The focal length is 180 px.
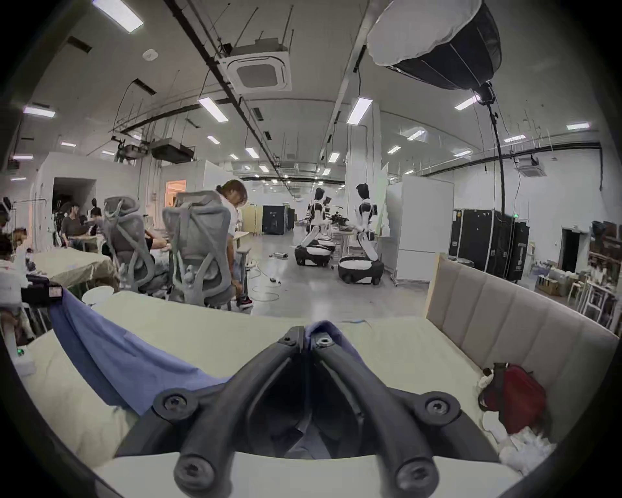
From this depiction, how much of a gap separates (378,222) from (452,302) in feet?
8.558

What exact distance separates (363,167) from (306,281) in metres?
4.342

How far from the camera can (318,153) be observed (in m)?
7.463

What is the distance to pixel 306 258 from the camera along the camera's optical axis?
138.66 inches

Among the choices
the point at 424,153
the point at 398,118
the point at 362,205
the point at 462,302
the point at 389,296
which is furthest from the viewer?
the point at 424,153

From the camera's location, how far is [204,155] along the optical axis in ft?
20.436

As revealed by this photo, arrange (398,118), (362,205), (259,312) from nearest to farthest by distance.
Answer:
(259,312), (362,205), (398,118)

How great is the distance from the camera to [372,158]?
5.173 metres

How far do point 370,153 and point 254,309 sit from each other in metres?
5.533

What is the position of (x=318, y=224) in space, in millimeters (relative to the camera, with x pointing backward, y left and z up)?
(-3449, -133, 459)

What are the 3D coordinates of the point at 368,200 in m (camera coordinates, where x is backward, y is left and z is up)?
(-2.609, -0.850, 0.726)

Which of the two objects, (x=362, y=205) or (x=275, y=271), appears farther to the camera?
(x=275, y=271)

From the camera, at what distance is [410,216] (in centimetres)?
257.5

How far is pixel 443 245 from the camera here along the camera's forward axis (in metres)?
2.571

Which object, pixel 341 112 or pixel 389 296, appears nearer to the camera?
pixel 389 296

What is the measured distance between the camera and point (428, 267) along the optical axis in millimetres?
2678

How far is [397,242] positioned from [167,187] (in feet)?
25.687

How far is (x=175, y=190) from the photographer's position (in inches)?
219.66

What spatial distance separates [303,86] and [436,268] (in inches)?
233.55

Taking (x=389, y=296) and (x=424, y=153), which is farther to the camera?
(x=424, y=153)

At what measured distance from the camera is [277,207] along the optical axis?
7.284 meters

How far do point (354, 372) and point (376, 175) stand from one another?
606.5 centimetres

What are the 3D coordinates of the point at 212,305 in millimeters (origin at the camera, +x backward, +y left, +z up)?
(-1063, 651, -370)
